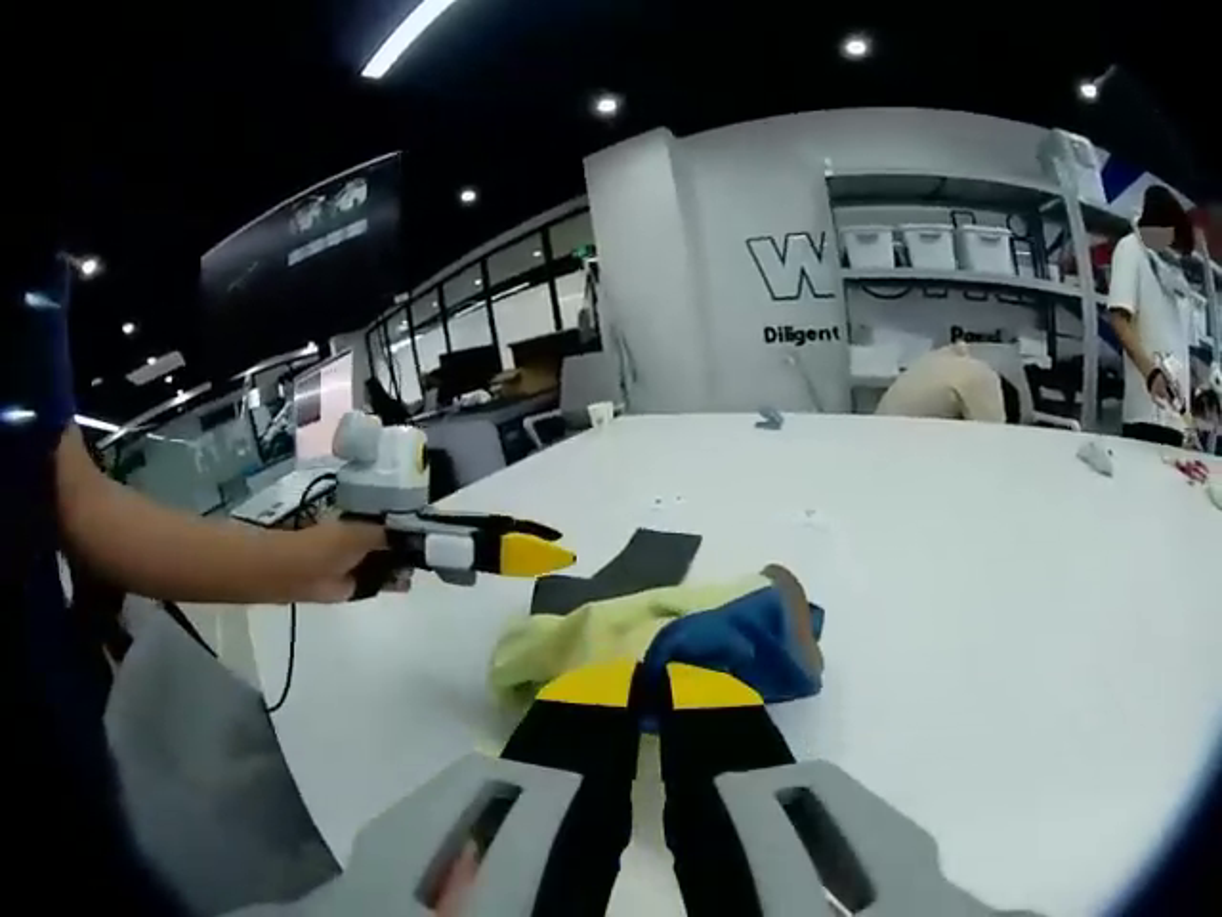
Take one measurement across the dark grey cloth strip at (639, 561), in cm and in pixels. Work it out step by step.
Actual span ≈ 20.0 cm
Opposite edges: (533, 590), (697, 546)
Span in the image = √((697 − 533)² + (590 − 546)²) = 170 px
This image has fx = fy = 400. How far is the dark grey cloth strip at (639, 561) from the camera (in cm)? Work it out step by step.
Distance = focal length × actual span / span in the image = 400 × 20.0 / 170 = 47.1 cm
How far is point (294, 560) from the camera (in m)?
0.21
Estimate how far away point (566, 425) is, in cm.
250.6
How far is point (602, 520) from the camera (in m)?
0.59
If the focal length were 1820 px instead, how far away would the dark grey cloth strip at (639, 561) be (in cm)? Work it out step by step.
Distance = focal length × actual span / span in the image = 1820 × 20.0 / 170 = 214.1 cm
